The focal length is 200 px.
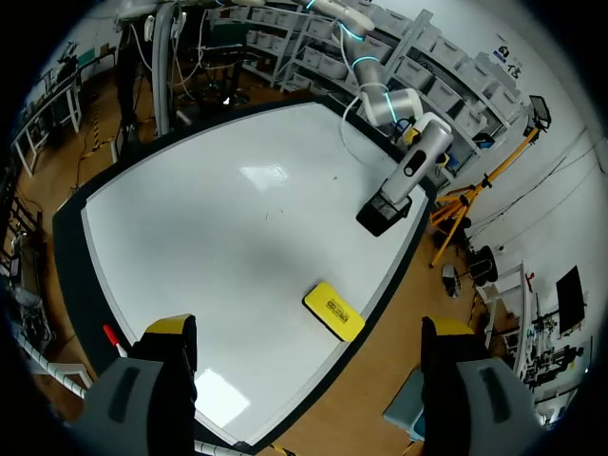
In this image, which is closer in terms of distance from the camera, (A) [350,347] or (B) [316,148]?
(A) [350,347]

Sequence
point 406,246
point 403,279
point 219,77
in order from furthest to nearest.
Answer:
point 219,77, point 403,279, point 406,246

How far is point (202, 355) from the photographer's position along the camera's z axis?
0.226m

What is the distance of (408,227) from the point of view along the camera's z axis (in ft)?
1.683

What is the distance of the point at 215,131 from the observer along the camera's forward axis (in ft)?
1.455

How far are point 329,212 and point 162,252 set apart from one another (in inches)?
13.53

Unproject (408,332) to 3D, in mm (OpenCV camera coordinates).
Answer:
(743, 746, 1221)

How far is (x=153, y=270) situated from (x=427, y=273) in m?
1.904

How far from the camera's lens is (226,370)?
228mm

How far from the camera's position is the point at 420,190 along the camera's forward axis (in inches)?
25.30

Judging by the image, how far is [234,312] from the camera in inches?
10.94

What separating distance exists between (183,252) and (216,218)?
88 millimetres

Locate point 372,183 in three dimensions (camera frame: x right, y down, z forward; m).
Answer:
(0.184, -0.141, 0.545)

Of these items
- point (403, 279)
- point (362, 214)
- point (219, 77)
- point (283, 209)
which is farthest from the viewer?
point (219, 77)

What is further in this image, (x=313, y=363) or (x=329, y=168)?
(x=329, y=168)

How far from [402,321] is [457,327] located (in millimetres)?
1466

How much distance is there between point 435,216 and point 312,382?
6.807 feet

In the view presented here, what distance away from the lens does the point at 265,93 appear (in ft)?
6.925

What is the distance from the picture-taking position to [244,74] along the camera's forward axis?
7.632ft

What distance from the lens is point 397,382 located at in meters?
1.002

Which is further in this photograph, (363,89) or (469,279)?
(469,279)

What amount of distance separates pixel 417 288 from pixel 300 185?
4.823 feet

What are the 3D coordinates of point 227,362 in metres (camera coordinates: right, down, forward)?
(-0.122, 0.194, 0.235)
